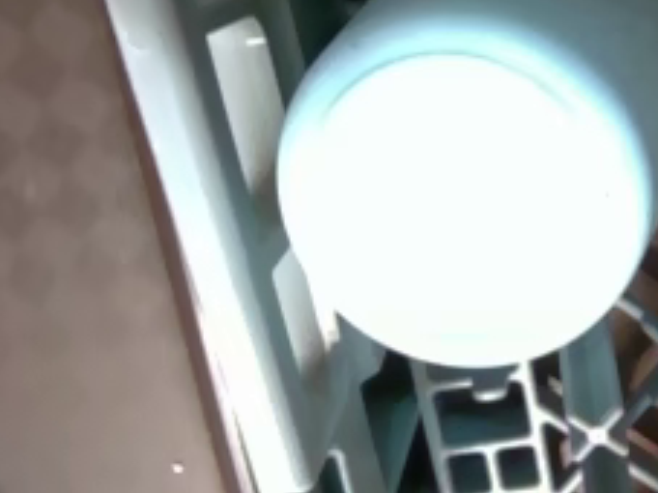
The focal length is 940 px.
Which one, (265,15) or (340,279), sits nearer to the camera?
(340,279)

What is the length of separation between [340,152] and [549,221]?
32mm

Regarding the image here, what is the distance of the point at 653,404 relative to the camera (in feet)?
0.77

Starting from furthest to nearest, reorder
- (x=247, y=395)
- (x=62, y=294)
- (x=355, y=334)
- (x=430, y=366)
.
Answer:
(x=62, y=294)
(x=430, y=366)
(x=355, y=334)
(x=247, y=395)

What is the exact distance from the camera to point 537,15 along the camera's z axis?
5.22 inches

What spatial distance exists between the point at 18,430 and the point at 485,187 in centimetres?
20.2

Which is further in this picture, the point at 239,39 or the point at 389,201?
the point at 239,39

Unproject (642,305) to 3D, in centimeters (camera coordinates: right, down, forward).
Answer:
(7.9, 1.5, 22.7)

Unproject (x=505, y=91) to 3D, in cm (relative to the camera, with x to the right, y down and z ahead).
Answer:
(2.4, -2.1, 12.8)

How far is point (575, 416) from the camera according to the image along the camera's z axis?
0.526 ft

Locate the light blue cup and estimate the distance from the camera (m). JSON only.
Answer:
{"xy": [473, 131], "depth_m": 0.131}

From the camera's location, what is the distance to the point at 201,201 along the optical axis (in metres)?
0.15

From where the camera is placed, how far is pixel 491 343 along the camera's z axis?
144 mm

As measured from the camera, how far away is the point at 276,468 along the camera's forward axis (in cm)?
16.3

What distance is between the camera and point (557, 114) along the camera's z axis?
127mm

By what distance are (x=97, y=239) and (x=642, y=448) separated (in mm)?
159

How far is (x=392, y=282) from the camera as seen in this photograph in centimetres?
14.4

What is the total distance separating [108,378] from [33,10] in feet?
0.33
